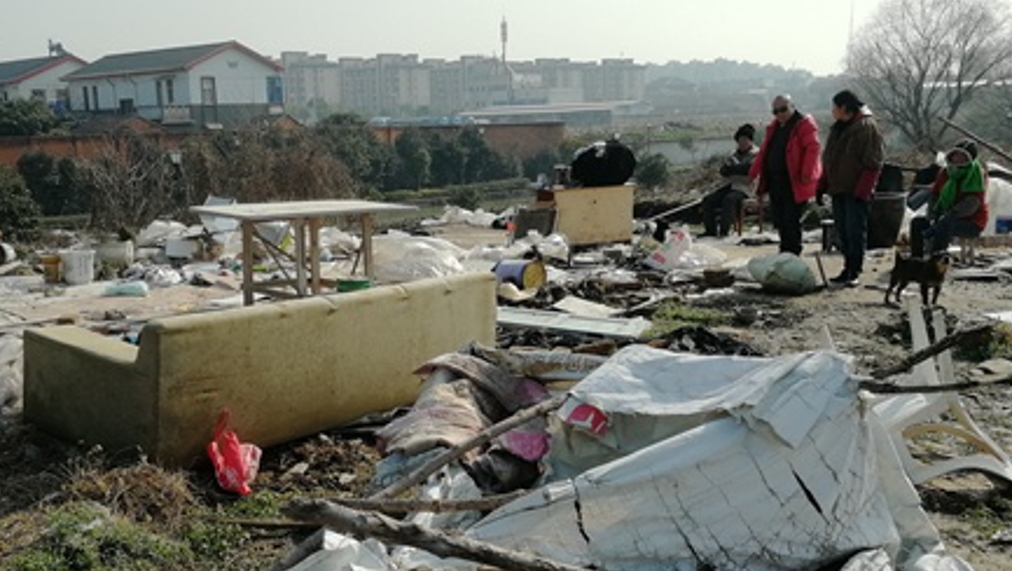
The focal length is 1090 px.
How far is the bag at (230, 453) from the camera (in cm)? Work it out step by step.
Endpoints: (225, 410), (226, 492)
True span: about 32.3 cm
Span in pixels = sqrt((226 - 225)^2 + (492 - 410)^2) = 82 px
Depth = focal length * true span / span in pixels = 1090 * 32.3 / 82 = 429.4 cm
